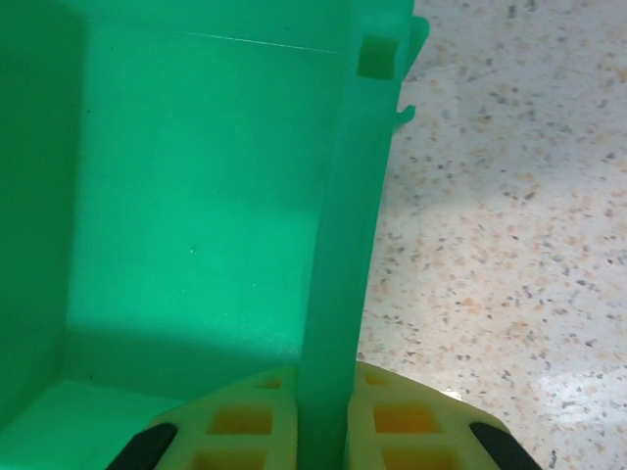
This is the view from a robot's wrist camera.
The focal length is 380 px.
The distance between the camera and the point at <198, 49> comes out to 13.8 cm.
In camera coordinates, the point at <300, 269> has a depth of 14.7 cm.
As for the point at <394, 57> and the point at <309, 27>, the farther away is the point at <309, 27>.
The distance between the camera and the point at <551, 376> comes out to 14.8 cm.
As far as I can tell, the point at <515, 352> is 14.8 cm from the camera.
As far as I can tell, the point at <329, 102> is 13.8 cm from the camera.
